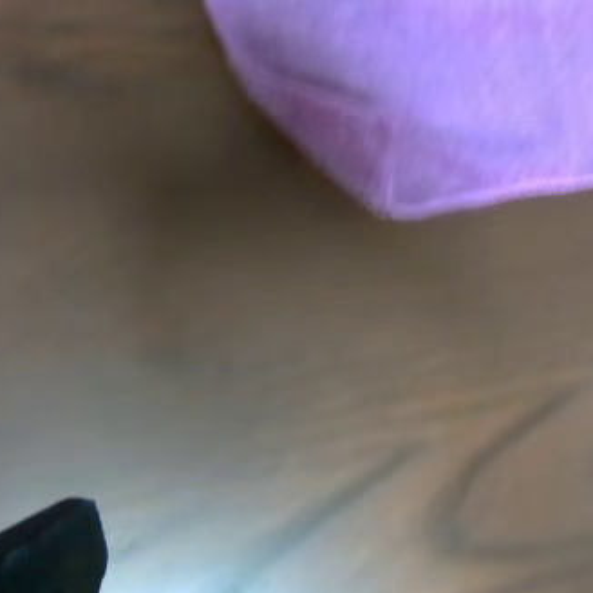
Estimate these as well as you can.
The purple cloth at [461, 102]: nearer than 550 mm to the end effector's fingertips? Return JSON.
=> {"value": true}
